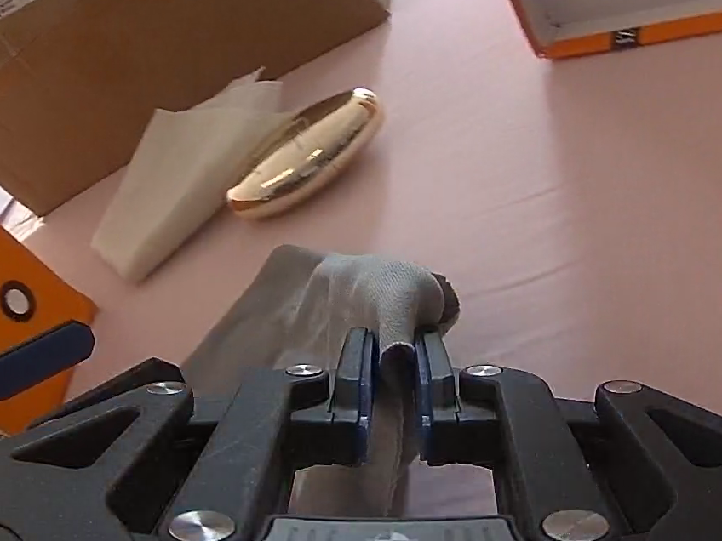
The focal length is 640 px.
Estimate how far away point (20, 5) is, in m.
0.43
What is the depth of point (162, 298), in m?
0.37
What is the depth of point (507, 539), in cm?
5.5
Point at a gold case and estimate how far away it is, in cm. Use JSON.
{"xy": [312, 152], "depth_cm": 34.0}
